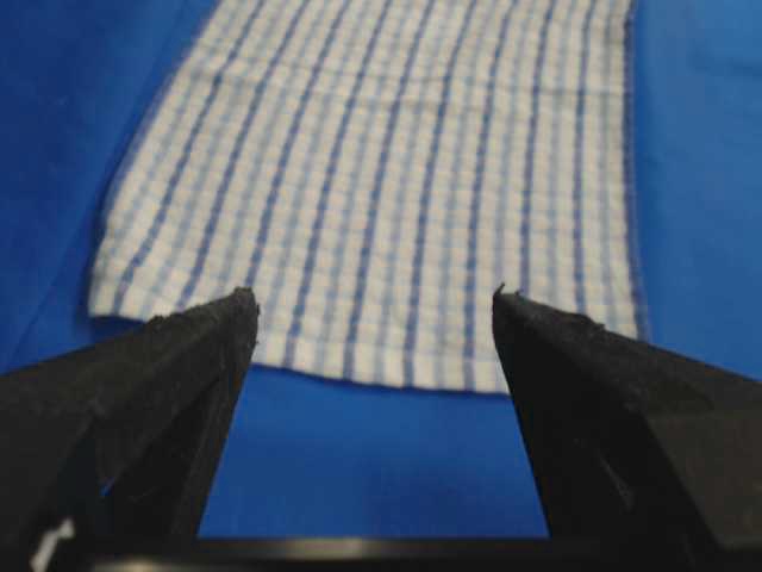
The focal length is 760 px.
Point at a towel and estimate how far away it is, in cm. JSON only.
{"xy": [366, 161], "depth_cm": 40.5}
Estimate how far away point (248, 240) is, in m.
0.369
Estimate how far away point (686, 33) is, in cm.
48.1
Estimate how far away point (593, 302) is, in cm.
35.6
